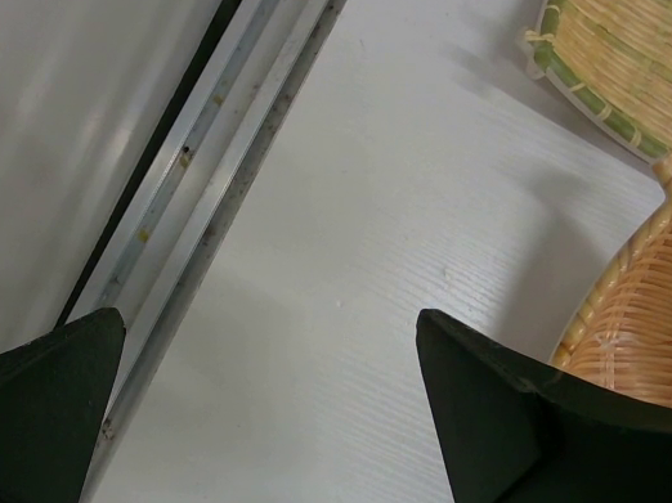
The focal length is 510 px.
<question>If you were aiming the camera, would you swing it left or right to put the metal rail seen at (216,194) dead centre?</question>
<answer>left</answer>
<question>If the image were mistakenly rotated a full 360 degrees, which side of centre would the leaf plate seen at (653,324) land on, right or left?</question>
<answer>right</answer>
<question>Does hugging the left side of the frame give less or more clearance from the leaf plate seen at (653,324) than hugging the right side?</question>
<answer>more</answer>
